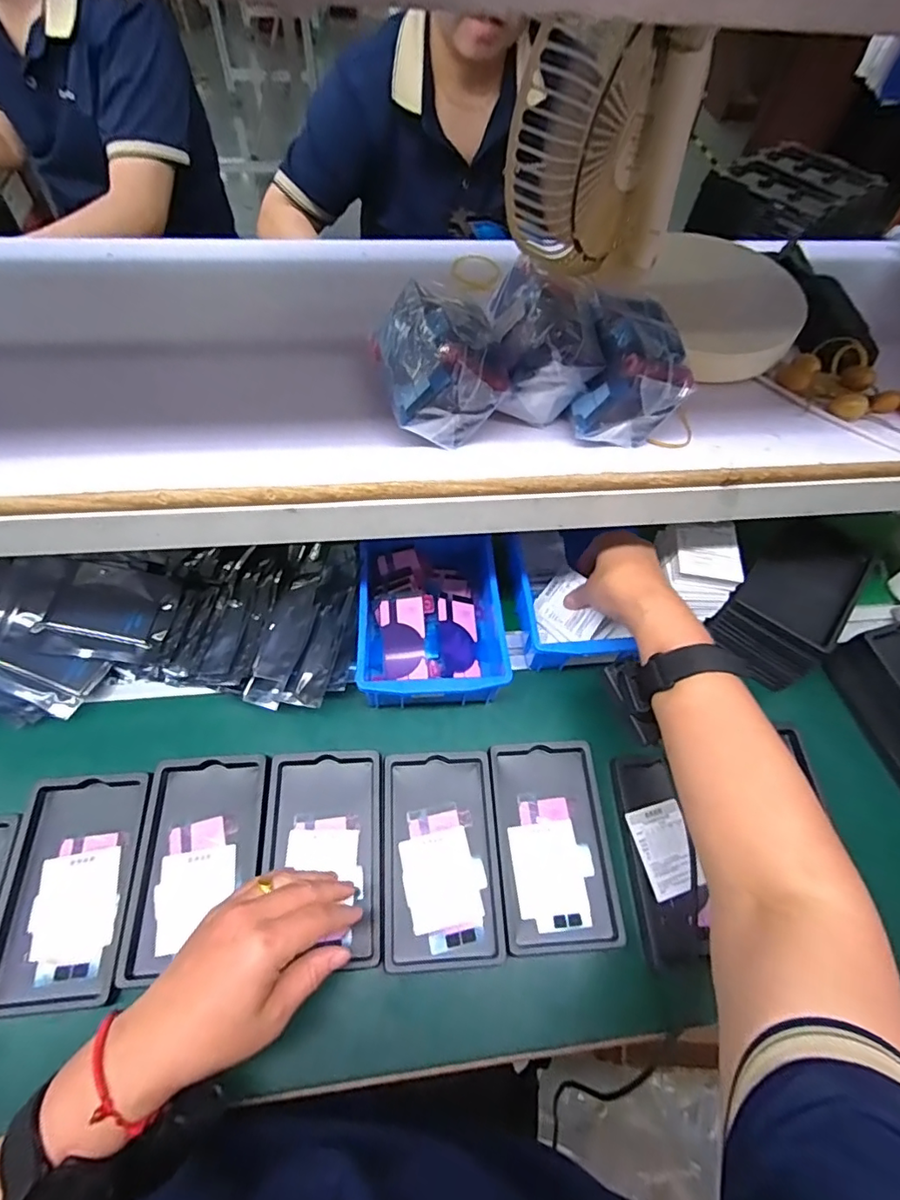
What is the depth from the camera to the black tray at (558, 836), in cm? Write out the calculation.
Opposite edges: (546, 743), (567, 949)
True span parallel to the image plane ≈ 17.6 cm
Apparent span = √((567 - 546)² + (949 - 743)²) = 207 px
Focal length ≈ 530 px
Depth = focal length × true span / apparent span = 530 × 17.6 / 207 = 45.1 cm
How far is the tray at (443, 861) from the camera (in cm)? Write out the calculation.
Opposite edges: (435, 754), (445, 966)
True span parallel to the image plane ≈ 17.6 cm
Apparent span = √((445 - 435)² + (966 - 754)²) = 212 px
Depth = focal length × true span / apparent span = 530 × 17.6 / 212 = 44.0 cm
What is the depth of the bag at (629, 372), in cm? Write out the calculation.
Opposite edges: (630, 297), (630, 447)
True span parallel to the image plane ≈ 10.5 cm
Apparent span = 447 - 297 = 150 px
Depth = focal length × true span / apparent span = 530 × 10.5 / 150 = 37.1 cm
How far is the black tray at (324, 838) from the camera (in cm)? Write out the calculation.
Opposite edges: (353, 751), (355, 968)
True span parallel to the image plane ≈ 17.6 cm
Apparent span = √((355 - 353)² + (968 - 751)²) = 217 px
Depth = focal length × true span / apparent span = 530 × 17.6 / 217 = 43.0 cm
